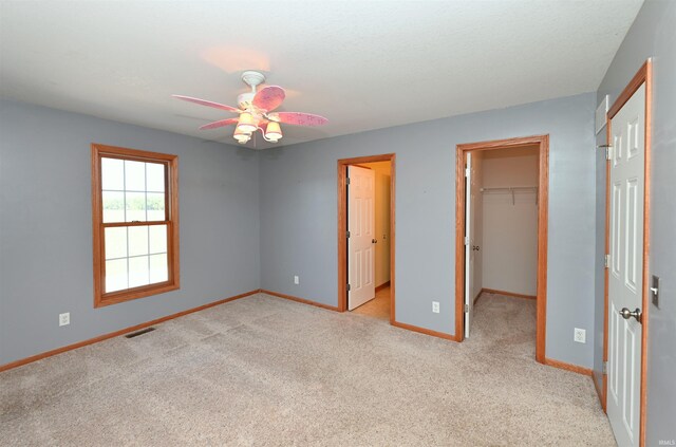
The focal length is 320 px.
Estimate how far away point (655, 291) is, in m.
1.347
